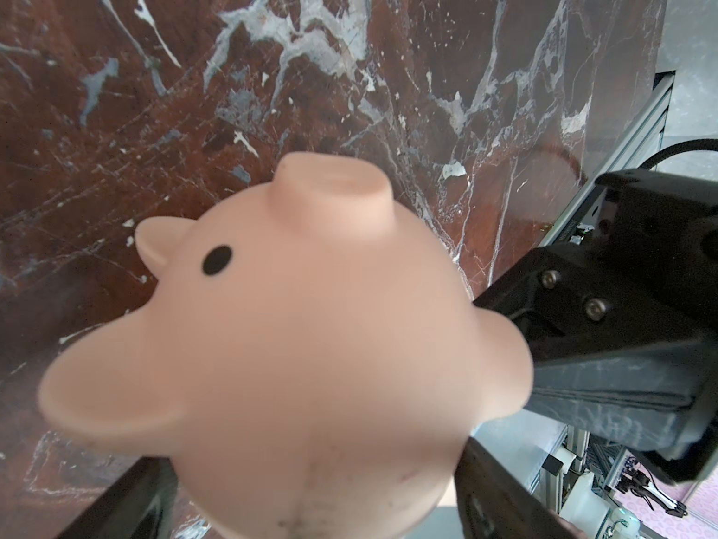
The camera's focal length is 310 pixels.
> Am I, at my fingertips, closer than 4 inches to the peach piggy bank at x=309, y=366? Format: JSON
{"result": true}
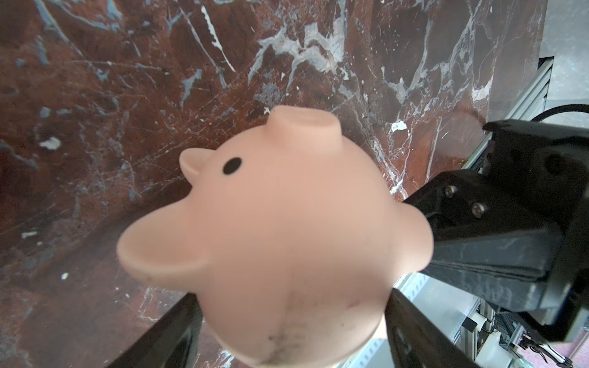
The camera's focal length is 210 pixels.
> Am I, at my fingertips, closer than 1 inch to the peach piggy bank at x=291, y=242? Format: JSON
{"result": false}
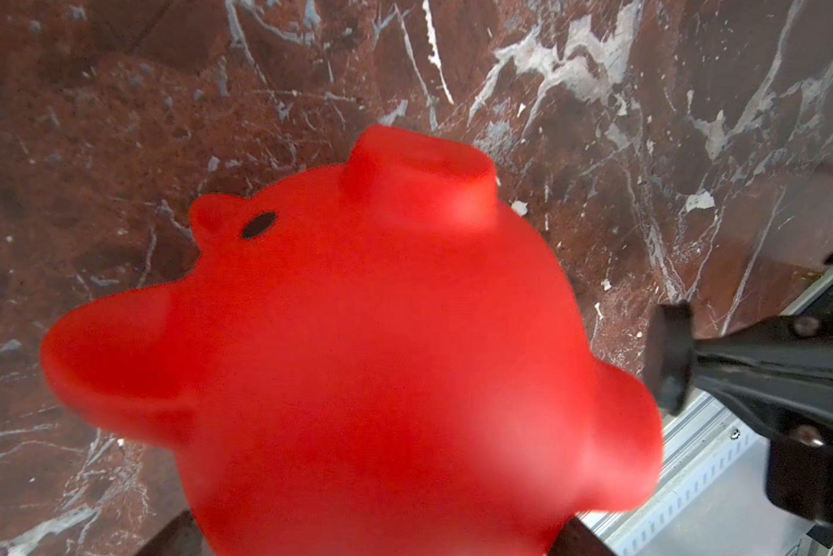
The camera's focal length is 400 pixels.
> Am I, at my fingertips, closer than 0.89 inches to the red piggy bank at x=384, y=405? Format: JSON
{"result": false}
